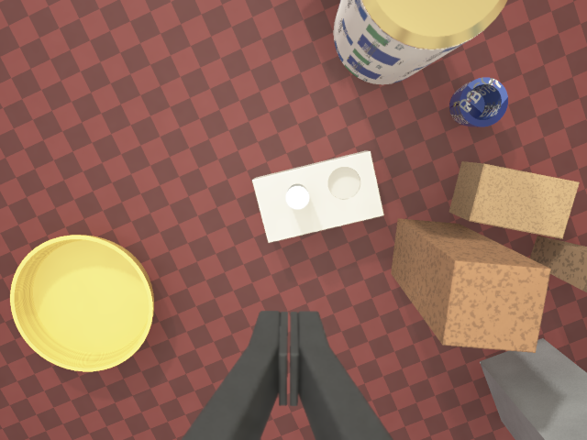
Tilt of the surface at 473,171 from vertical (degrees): 0
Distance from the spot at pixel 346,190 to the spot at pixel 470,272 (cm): 11.5
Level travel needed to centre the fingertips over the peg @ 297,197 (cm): 2.7
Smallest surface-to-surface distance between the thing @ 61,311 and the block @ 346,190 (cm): 8.8
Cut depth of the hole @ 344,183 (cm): 0.5
